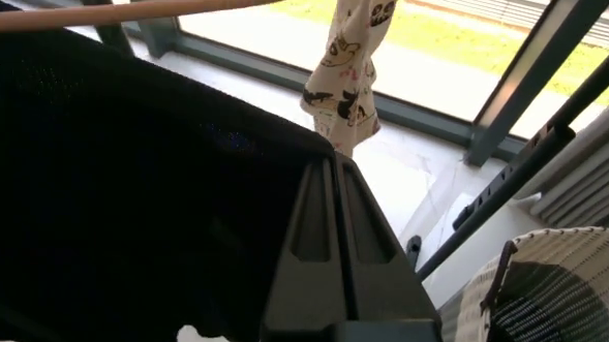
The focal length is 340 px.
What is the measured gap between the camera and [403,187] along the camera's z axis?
3.985 ft

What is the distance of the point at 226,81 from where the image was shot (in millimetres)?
1456

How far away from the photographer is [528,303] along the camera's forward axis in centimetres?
87.8

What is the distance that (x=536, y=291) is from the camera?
84.4 cm

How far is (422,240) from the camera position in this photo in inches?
43.60

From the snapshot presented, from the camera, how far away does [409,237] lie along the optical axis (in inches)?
43.82
